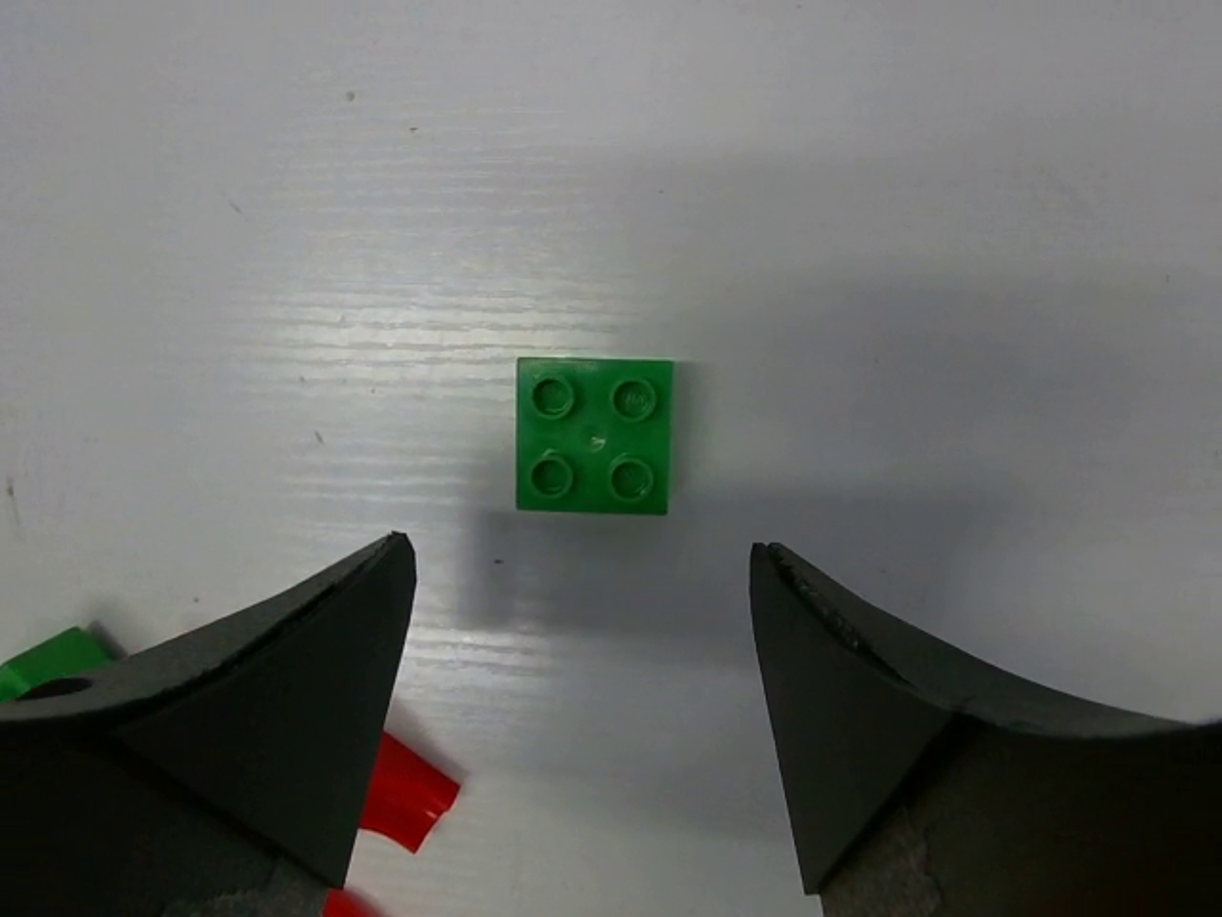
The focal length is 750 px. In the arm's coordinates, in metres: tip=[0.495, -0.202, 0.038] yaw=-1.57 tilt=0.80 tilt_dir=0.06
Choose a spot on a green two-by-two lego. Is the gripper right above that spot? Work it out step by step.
Green two-by-two lego: at (594, 436)
Going straight down, the gripper lands at: (589, 532)
Error right in the picture ~ 0.002 m
Error up in the picture ~ 0.022 m
Picture right, in the arm's axes = (cos(yaw), sin(yaw)) = (cos(-1.57), sin(-1.57)) = (0.001, -1.000)
Picture up, in the arm's axes = (-sin(yaw), cos(yaw)) = (1.000, 0.001)
Move = error right * picture right + error up * picture up = 0.002 * (0.001, -1.000) + 0.022 * (1.000, 0.001) = (0.022, -0.002) m
New position = tip + move = (0.495, -0.202) + (0.022, -0.002) = (0.517, -0.204) m
Length of the move = sqrt(0.022**2 + (-0.002)**2) = 0.022 m
Lined up (within 0.02 m)? 0.022 >= 0.02, so no
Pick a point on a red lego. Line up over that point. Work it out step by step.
Red lego: at (401, 793)
Going straight down, the gripper lands at: (589, 532)
Error right in the picture ~ -0.043 m
Error up in the picture ~ -0.063 m
Picture right, in the arm's axes = (cos(yaw), sin(yaw)) = (cos(-1.57), sin(-1.57)) = (0.001, -1.000)
Picture up, in the arm's axes = (-sin(yaw), cos(yaw)) = (1.000, 0.001)
Move = error right * picture right + error up * picture up = -0.043 * (0.001, -1.000) + (-0.063) * (1.000, 0.001) = (-0.063, 0.043) m
New position = tip + move = (0.495, -0.202) + (-0.063, 0.043) = (0.432, -0.159) m
Length of the move = sqrt((-0.063)**2 + 0.043**2) = 0.076 m
Lined up to begin with (within 0.02 m)? 0.076 >= 0.02, so no
